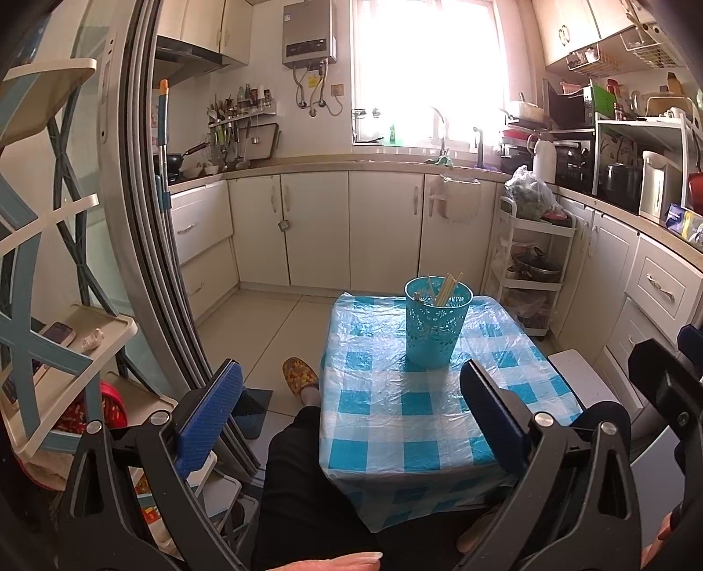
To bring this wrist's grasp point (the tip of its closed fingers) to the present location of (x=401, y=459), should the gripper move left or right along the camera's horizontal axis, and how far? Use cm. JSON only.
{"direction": "right", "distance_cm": 7.9}

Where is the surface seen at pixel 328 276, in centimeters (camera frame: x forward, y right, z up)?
(155.0, -11.5, 4.8)

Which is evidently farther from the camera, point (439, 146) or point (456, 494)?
point (439, 146)

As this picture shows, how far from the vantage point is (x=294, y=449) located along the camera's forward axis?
1.316 feet

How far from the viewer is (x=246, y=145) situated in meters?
1.628

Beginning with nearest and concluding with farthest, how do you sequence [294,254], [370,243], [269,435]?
[269,435] → [370,243] → [294,254]

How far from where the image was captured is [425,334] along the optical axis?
1.590ft

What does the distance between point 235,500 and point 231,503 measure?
0.066 ft

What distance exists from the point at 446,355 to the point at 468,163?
1509 millimetres

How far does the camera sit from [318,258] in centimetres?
150.4

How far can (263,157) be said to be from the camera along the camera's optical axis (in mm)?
1660

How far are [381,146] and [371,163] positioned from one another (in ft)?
1.902

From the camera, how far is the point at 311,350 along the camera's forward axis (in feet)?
3.982

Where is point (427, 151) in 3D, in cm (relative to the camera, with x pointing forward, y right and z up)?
(160.8, 52.9, 89.8)

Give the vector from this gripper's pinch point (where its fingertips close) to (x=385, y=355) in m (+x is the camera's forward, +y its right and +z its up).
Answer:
(0.440, 0.079, -0.116)

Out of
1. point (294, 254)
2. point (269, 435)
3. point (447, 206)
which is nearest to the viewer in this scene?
point (269, 435)

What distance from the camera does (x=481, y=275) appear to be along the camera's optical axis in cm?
134.6

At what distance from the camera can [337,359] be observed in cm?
56.0

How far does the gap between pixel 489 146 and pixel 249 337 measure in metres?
1.929

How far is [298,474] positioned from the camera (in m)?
0.343

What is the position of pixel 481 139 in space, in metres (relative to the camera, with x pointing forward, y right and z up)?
(1.356, 0.821, 0.902)

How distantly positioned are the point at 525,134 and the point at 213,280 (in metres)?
1.967

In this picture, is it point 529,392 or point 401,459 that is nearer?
point 401,459

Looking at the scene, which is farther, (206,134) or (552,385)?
(206,134)

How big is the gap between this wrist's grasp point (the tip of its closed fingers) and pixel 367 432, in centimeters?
33.4

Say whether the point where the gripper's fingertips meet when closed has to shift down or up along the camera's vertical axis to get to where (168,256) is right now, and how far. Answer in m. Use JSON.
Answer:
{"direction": "up", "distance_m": 0.082}

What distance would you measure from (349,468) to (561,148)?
6.195 feet
